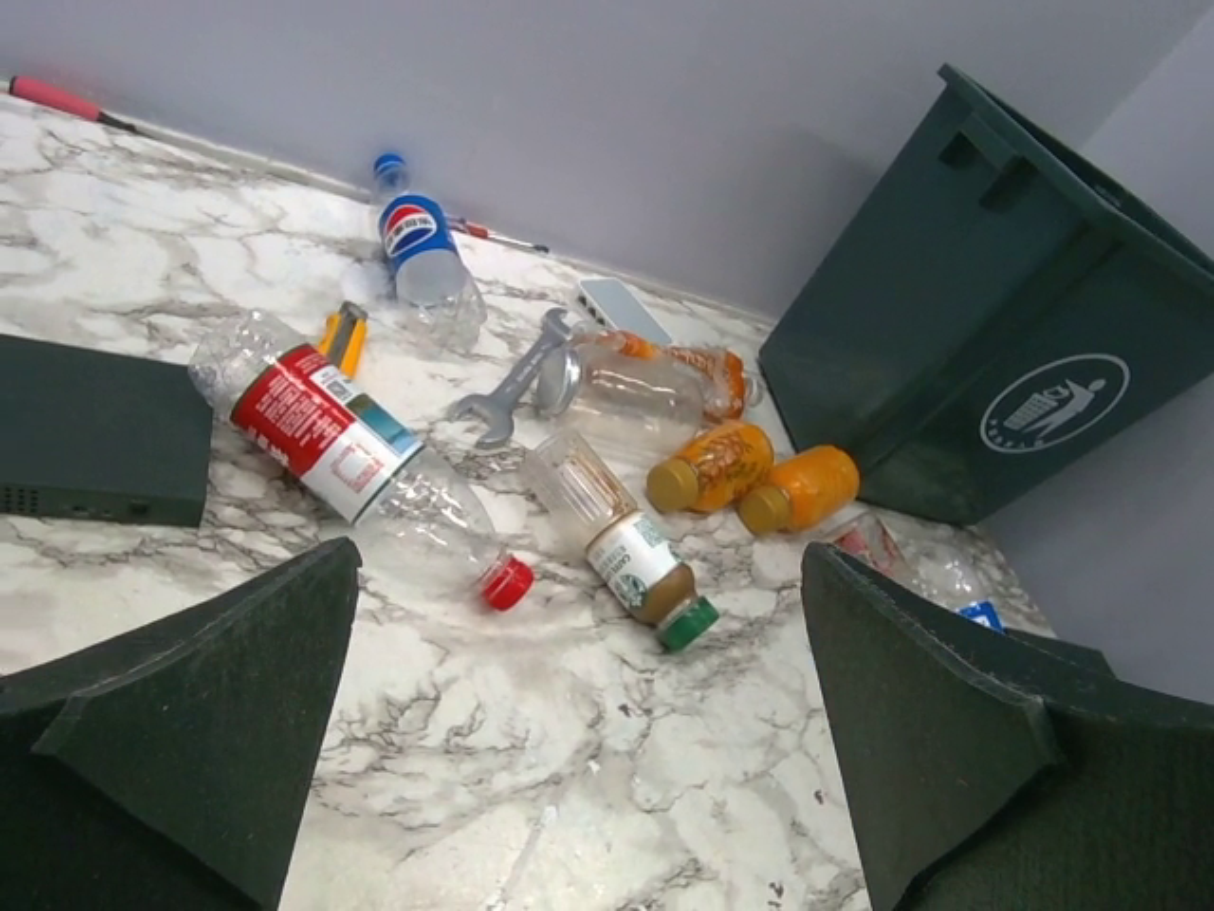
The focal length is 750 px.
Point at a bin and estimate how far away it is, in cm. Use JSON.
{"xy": [1000, 312], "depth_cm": 58.8}
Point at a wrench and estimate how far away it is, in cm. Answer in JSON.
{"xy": [496, 409], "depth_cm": 58.3}
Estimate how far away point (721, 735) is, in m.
0.493
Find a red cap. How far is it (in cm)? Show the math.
Position in the image: (513, 579)
Edges: (488, 604), (527, 566)
Apparent size = √((527 − 488)² + (604 − 566)²) = 54 px
Physical size ≈ 3.3 cm
Depth = focal length × physical size ÷ apparent size = 750 × 3.3 ÷ 54 = 45.8 cm
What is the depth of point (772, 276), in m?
0.935
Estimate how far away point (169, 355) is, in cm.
46.8
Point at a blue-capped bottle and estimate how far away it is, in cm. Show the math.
Position in the image: (441, 298)
Edges: (391, 269), (452, 240)
Apparent size = √((452 − 391)² + (269 − 240)²) = 68 px
Physical size ≈ 5.5 cm
Depth = focal length × physical size ÷ apparent size = 750 × 5.5 ÷ 68 = 60.7 cm
